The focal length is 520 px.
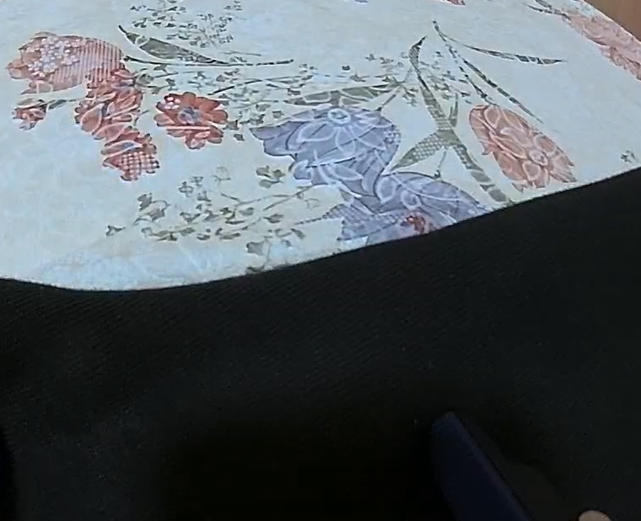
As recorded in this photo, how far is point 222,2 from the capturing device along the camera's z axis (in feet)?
0.88

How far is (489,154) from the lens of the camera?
204 mm

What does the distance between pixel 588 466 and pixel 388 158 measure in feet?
0.42

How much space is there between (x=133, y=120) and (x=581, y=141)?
202 millimetres

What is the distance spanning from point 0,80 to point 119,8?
3.43 inches

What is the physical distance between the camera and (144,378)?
0.10 metres

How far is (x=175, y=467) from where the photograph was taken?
91 millimetres

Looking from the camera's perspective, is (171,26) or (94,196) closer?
(94,196)

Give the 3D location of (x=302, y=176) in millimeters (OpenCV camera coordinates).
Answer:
(-6, -29, 180)

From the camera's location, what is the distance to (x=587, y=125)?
9.28 inches

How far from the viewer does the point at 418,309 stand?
118mm

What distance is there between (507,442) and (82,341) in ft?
0.31

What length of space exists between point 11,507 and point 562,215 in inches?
6.18

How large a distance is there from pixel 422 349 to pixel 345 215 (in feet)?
0.23

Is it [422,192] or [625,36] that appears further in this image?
[625,36]

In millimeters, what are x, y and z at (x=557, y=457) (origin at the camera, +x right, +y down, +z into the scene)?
(58, 45, 108)

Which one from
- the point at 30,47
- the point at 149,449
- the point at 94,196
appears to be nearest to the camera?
the point at 149,449

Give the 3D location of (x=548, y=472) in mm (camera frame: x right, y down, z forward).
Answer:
(55, 47, 106)

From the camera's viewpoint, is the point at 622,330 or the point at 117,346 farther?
the point at 622,330

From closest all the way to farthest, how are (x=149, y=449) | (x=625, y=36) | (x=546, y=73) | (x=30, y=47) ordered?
(x=149, y=449) → (x=30, y=47) → (x=546, y=73) → (x=625, y=36)

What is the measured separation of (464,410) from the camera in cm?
10.8

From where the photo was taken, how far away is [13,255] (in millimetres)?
143

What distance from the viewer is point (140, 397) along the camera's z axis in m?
0.10
